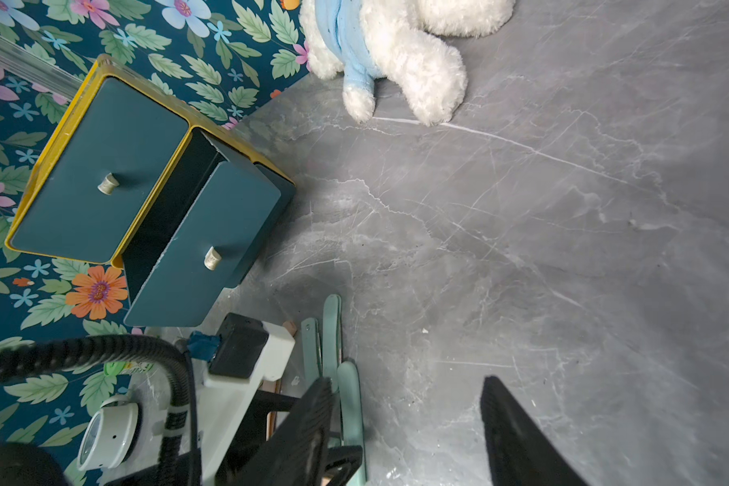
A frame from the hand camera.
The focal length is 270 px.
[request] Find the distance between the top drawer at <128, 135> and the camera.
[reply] That's 277 mm.
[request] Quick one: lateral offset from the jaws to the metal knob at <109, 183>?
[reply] I'd say 293 mm to the left.
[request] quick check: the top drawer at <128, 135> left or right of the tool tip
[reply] left
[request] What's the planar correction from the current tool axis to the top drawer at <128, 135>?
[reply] It's 278 mm to the left and 50 mm up.
